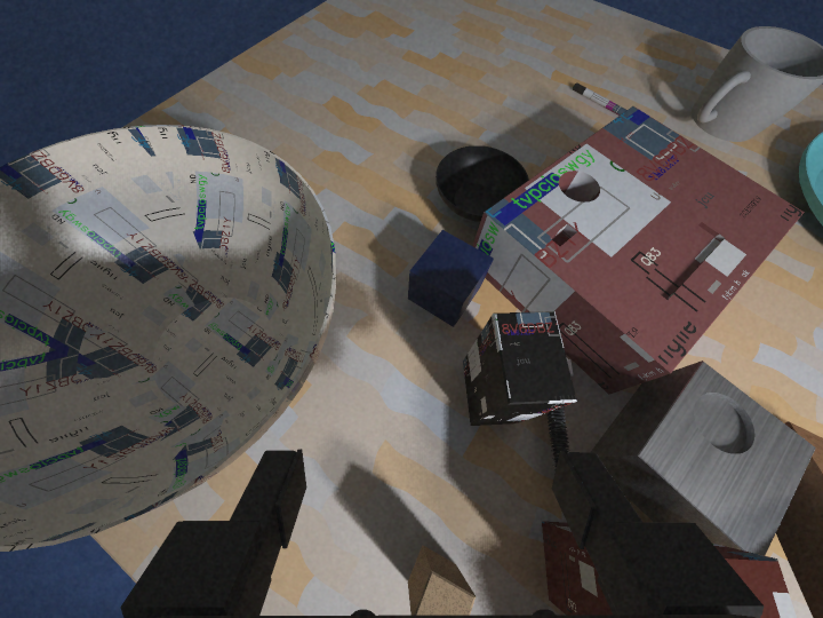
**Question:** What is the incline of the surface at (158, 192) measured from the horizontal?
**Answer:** 64°

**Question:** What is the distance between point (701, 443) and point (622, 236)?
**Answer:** 13 centimeters

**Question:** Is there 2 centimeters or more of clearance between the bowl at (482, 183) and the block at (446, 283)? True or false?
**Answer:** true

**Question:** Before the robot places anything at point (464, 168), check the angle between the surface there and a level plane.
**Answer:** 48°

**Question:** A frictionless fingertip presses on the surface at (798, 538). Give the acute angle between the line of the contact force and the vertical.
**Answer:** 90°

